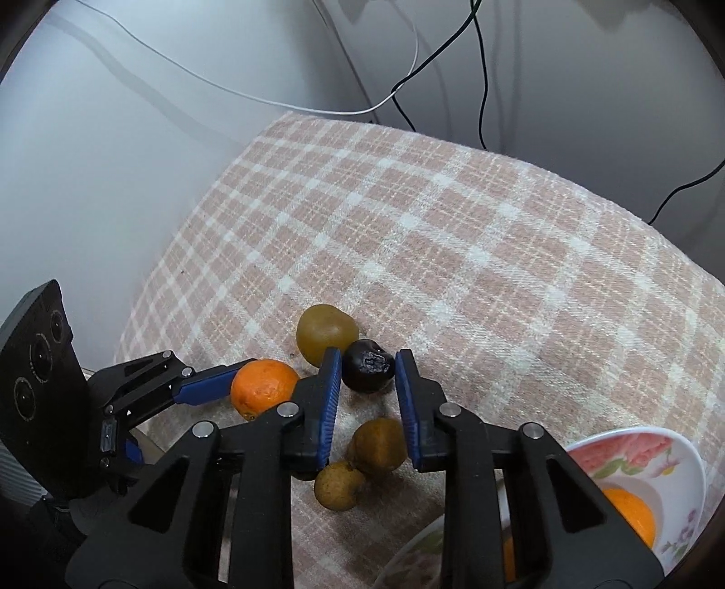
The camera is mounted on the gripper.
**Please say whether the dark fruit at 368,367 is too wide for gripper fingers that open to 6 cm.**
no

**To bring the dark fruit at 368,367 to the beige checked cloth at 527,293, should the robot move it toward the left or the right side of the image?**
right

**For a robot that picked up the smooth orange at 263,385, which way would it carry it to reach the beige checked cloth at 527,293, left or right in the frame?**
right

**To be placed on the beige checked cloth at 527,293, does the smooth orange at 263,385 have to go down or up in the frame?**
up

